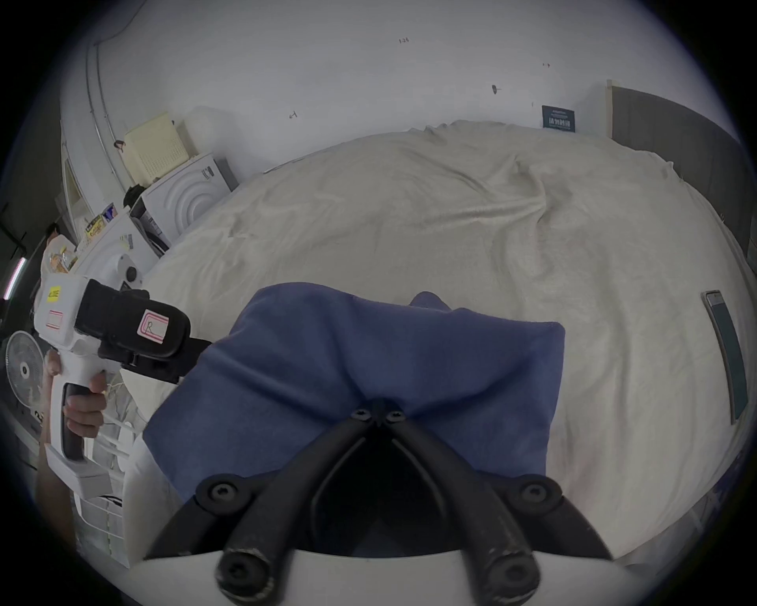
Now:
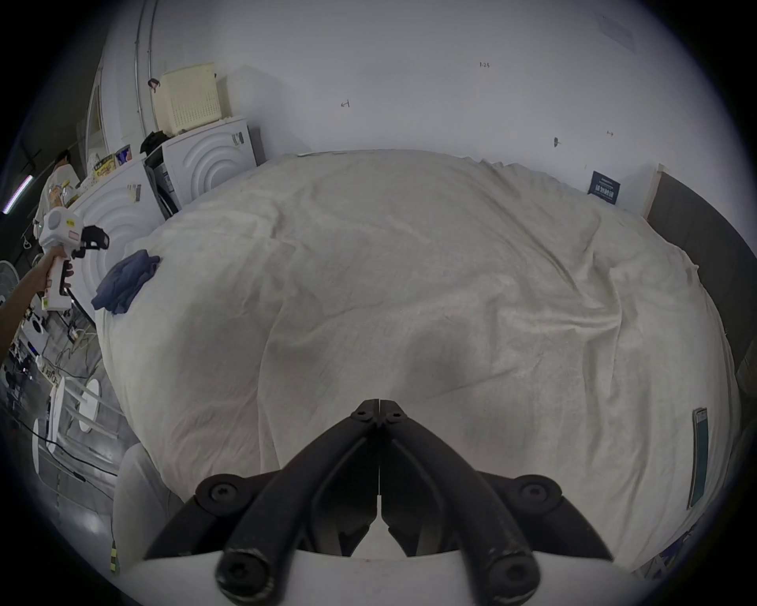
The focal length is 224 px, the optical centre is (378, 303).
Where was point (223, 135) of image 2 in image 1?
[194, 173]
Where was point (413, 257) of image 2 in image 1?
[325, 214]
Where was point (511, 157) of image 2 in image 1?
[455, 116]
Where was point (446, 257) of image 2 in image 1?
[351, 205]
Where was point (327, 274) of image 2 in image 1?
[262, 246]
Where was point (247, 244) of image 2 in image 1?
[214, 248]
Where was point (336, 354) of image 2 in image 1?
[256, 291]
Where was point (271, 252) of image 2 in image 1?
[229, 247]
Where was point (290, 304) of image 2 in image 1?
[235, 273]
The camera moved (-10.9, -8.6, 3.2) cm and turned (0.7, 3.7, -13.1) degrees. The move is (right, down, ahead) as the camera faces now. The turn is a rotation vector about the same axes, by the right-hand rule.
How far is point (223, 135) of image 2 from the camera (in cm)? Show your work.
In image 1: (194, 173)
Lens distortion: too large to triangulate
Depth by eye ≈ 76.8 cm
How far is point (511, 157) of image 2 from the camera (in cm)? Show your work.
In image 1: (455, 116)
Lens distortion: too large to triangulate
Depth by eye ≈ 72.9 cm
